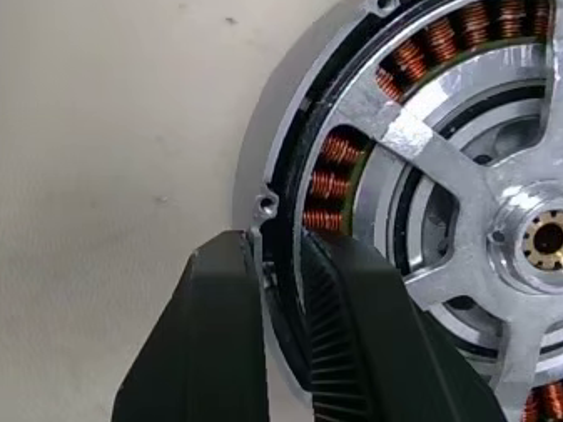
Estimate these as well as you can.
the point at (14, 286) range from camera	11.6cm
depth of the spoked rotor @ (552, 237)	12.5cm
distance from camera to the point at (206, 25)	12.5cm
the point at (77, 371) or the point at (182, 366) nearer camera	the point at (182, 366)
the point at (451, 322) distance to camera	12.8cm
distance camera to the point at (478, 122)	12.3cm
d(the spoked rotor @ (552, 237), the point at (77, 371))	8.9cm
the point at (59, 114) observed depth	11.6cm
